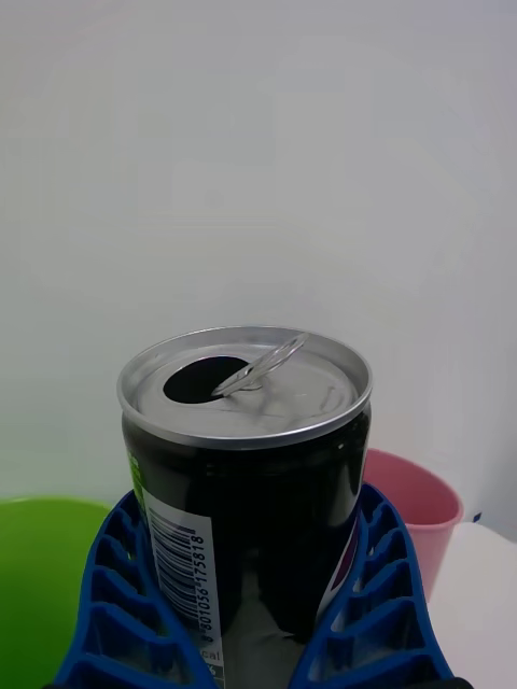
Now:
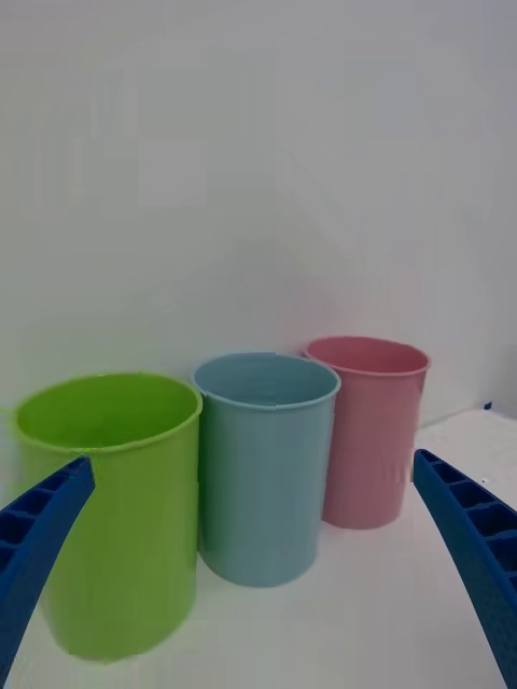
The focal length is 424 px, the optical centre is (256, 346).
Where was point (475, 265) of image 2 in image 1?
[487, 370]
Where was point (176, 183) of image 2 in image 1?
[173, 245]
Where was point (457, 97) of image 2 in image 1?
[496, 191]
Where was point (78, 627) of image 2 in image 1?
out of view
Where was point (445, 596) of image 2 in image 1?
out of view
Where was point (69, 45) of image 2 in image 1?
[53, 38]
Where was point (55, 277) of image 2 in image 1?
out of view
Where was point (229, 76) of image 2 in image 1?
[262, 123]
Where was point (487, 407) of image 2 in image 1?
[477, 519]
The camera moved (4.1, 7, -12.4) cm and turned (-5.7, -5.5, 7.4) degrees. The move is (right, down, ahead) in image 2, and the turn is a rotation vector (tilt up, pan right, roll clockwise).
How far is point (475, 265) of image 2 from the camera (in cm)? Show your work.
Same point in image 1: (487, 370)
Lens distortion: small
With the camera's turn undone = (487, 370) rotated by (5.7, 5.5, -7.4) degrees = (542, 293)
Parallax in x = 542 − 475 = 67 px
Pixels from centre = 542 − 256 = 286 px
Depth = (focal length × move right − pixels from centre × move ahead) / parallax = (424 × 4.1 − 286 × (-12.4)) / 67 = (1738.4 − (-3546.4)) / 67 = 5284.8 / 67 = 78.9 cm
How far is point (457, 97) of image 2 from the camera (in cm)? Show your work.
Same point in image 1: (496, 191)
Lens distortion: small
With the camera's turn undone = (496, 191) rotated by (5.7, 5.5, -7.4) degrees = (539, 93)
Parallax in x = 539 − 457 = 82 px
Pixels from centre = 539 − 256 = 283 px
Depth = (focal length × move right − pixels from centre × move ahead) / parallax = (424 × 4.1 − 283 × (-12.4)) / 82 = (1738.4 − (-3509.2)) / 82 = 5247.6 / 82 = 64.0 cm
